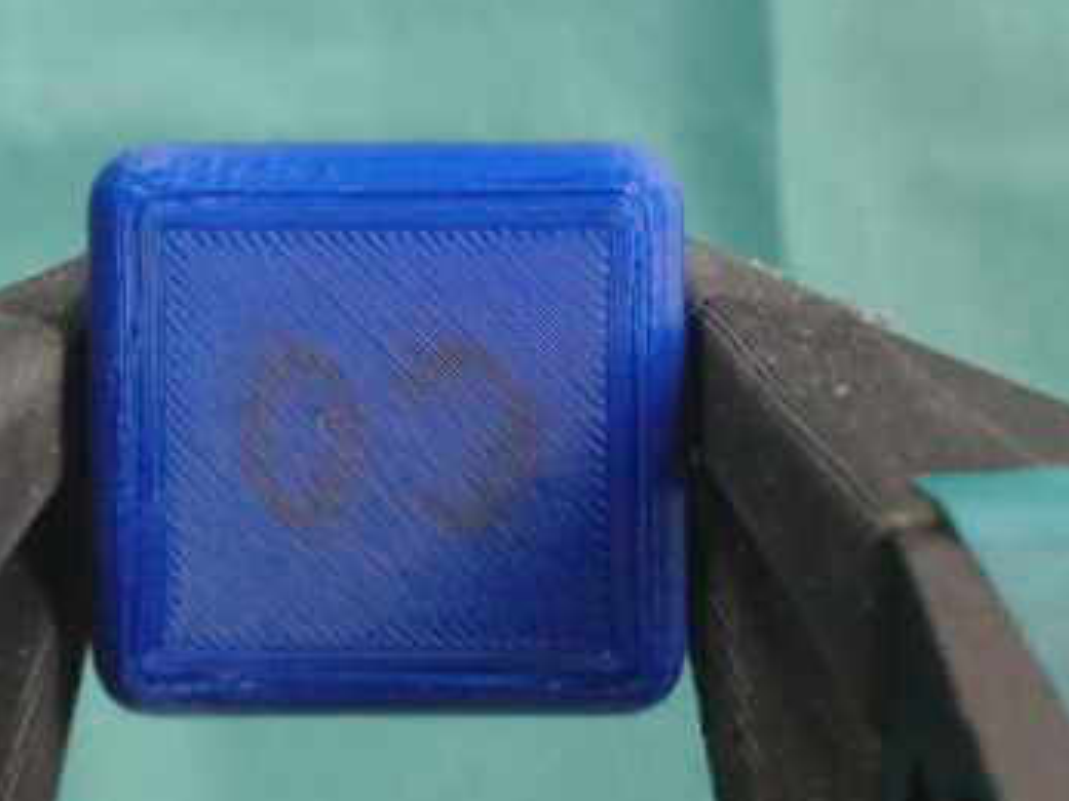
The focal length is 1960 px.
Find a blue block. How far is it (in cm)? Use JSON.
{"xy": [392, 361], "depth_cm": 13.8}
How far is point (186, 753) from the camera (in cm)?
39.4
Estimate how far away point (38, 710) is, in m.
0.14
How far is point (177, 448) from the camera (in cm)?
13.8
